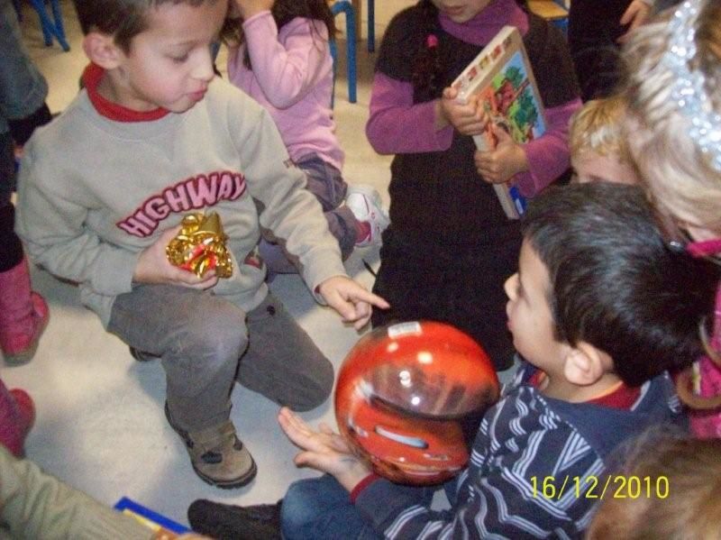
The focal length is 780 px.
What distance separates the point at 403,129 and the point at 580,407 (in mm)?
798

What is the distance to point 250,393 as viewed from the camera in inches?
69.0

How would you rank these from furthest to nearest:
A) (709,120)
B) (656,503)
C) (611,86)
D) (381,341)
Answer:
(611,86)
(381,341)
(709,120)
(656,503)

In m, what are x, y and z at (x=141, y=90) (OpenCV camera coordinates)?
(-0.38, -0.31, 1.33)

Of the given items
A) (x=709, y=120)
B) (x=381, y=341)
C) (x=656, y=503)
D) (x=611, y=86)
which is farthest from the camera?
(x=611, y=86)

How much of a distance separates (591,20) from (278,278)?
1.26 meters

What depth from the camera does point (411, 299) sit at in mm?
1826

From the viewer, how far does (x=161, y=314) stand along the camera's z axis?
1.45m

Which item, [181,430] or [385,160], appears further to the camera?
[385,160]

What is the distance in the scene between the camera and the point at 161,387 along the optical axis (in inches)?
69.1

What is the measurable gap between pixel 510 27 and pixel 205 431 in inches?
38.7

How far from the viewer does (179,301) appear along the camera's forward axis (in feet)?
4.80

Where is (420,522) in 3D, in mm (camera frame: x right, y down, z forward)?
(90, 377, 1163)

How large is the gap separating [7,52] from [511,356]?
54.3 inches

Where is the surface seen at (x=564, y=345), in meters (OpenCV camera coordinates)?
(0.27, 0.10, 1.02)

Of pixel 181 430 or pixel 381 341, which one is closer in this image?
pixel 381 341

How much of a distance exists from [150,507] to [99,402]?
325mm

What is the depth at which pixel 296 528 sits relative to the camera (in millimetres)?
1317

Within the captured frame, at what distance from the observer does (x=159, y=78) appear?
4.25 feet

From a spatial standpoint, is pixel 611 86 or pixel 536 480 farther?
pixel 611 86

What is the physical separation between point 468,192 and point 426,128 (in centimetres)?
19

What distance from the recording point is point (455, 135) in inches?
65.3

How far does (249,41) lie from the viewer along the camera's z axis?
1.84 m
